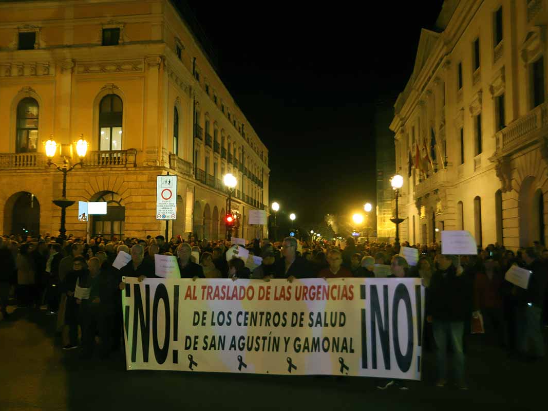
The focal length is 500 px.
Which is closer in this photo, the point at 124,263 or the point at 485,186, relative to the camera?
the point at 124,263

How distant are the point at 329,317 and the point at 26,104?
1115 inches

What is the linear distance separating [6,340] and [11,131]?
908 inches

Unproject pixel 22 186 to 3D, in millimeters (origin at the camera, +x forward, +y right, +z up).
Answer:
(28536, -14354, 1071)

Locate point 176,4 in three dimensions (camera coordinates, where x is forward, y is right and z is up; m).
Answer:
(32.37, -6.33, 13.05)

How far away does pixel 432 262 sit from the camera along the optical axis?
37.1 ft

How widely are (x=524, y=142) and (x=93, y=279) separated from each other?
14546 mm

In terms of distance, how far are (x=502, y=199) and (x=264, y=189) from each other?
58.6m

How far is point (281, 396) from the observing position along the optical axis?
6.23 metres

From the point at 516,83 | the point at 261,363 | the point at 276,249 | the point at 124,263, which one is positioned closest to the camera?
the point at 261,363

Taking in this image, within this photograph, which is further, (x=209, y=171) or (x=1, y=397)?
(x=209, y=171)

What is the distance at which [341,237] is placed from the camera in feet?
259

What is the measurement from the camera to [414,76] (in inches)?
1543

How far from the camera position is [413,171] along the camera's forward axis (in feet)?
132

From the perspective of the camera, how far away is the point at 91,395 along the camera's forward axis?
20.6ft

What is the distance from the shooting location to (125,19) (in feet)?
92.5

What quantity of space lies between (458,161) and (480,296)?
19.7 m

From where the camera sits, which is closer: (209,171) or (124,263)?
(124,263)

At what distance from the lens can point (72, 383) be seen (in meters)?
6.85

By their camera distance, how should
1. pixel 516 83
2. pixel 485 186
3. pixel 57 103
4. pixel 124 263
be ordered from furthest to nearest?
pixel 57 103 → pixel 485 186 → pixel 516 83 → pixel 124 263

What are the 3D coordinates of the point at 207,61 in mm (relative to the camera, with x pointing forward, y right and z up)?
(38925, -5174, 11205)

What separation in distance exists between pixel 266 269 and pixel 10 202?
2590cm

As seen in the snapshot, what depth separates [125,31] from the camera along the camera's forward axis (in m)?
28.2
